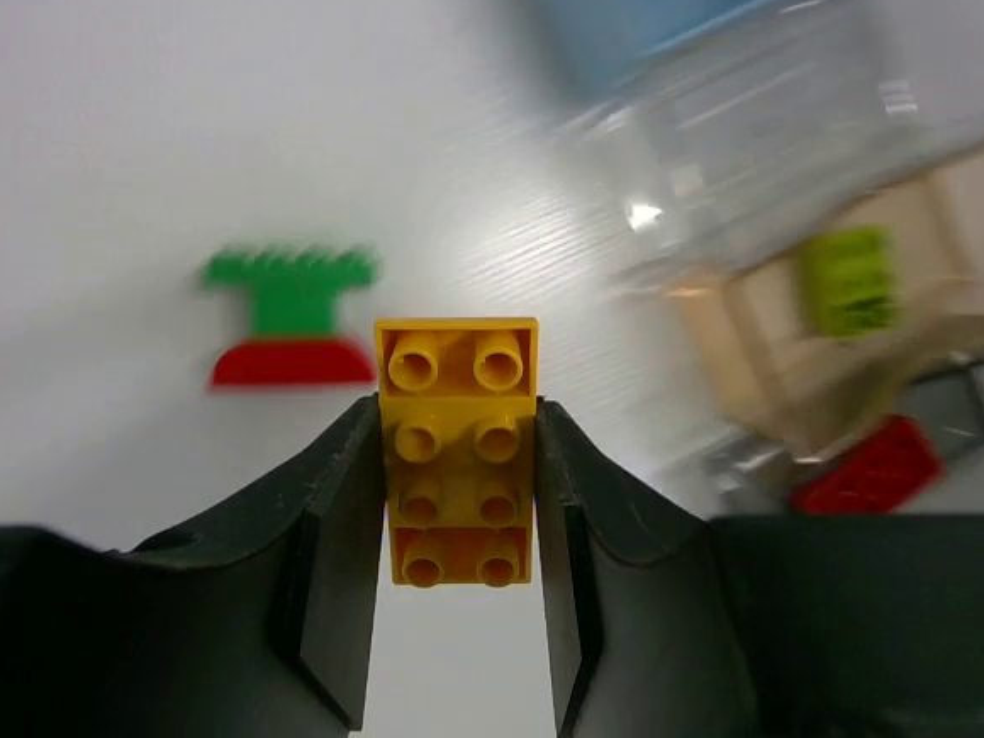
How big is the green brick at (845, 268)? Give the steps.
Physical size ≈ 4.9 cm
Opposite edges: (840, 231), (855, 337)
Size in the image = sqrt((855 - 840)^2 + (337 - 231)^2) = 107 px
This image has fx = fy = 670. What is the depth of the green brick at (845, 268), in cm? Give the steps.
Distance from the camera = focal length * physical size / size in the image = 670 * 4.9 / 107 = 30.7 cm
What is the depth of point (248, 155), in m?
0.273
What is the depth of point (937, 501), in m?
0.337
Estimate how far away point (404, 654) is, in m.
0.297
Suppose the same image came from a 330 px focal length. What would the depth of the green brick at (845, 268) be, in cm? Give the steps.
Distance from the camera = focal length * physical size / size in the image = 330 * 4.9 / 107 = 15.1 cm
